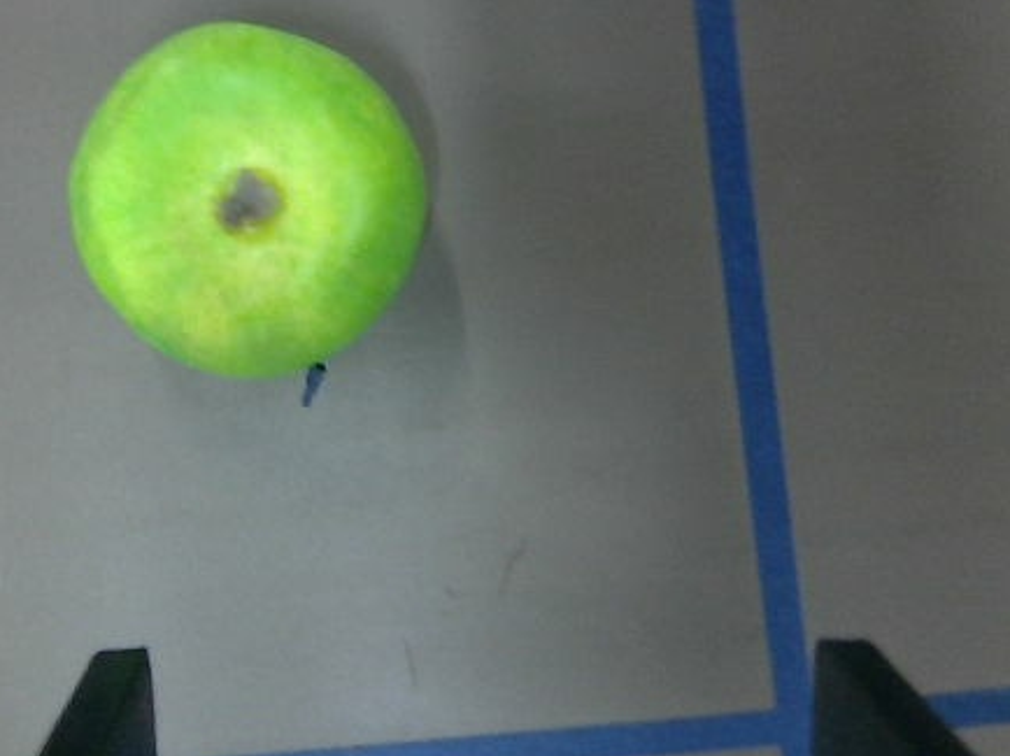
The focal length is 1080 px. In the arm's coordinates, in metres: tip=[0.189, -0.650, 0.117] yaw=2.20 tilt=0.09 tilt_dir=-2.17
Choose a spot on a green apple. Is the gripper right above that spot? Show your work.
Green apple: at (250, 189)
Spot straight below the gripper: (458, 484)
Offset right in the image ≈ -0.042 m
Offset up in the image ≈ 0.075 m
Image right, in the arm's axes = (cos(yaw), sin(yaw)) = (cos(2.20), sin(2.20)) = (-0.589, 0.808)
Image up, in the arm's axes = (-sin(yaw), cos(yaw)) = (-0.808, -0.589)
Move = offset right × image right + offset up × image up = -0.042 × (-0.589, 0.808) + 0.075 × (-0.808, -0.589) = (-0.036, -0.078) m
New position = tip + move = (0.189, -0.650) + (-0.036, -0.078) = (0.153, -0.728) m
Length of the move = √((-0.036)² + (-0.078)²) = 0.086 m
Lined up (within 0.02 m)? 0.086 ≥ 0.02, so no
